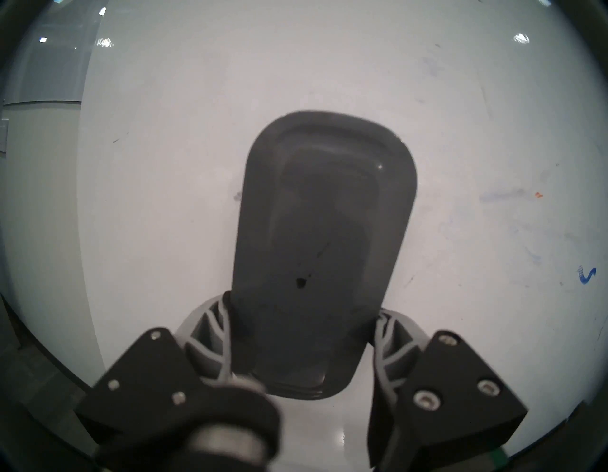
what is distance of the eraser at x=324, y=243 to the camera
Roughly 8.7 centimeters from the viewpoint.

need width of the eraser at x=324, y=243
I'd put it at 6.4 centimeters.

